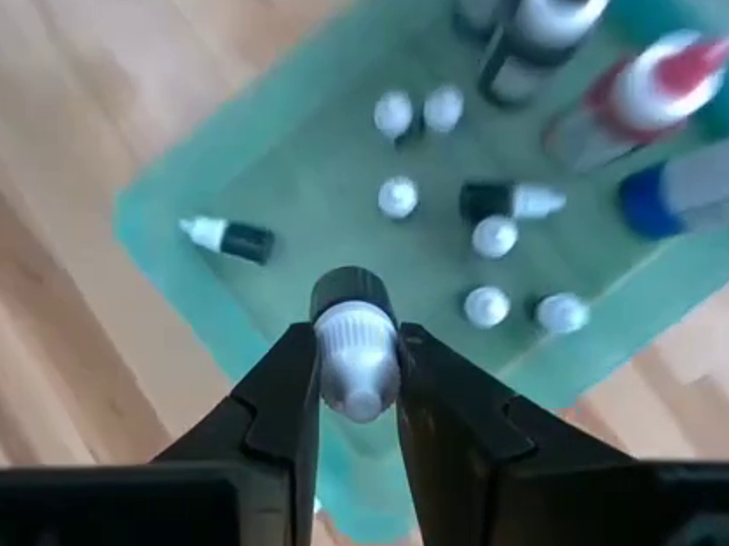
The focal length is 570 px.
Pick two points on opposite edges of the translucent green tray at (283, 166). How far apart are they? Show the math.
True size ≈ 19.4 cm
Edges: (347, 13), (627, 356)
Size in the image = √((627 - 347)² + (356 - 13)²) = 443 px
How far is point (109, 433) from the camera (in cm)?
31.2
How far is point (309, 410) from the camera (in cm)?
7.6
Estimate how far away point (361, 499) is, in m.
0.25
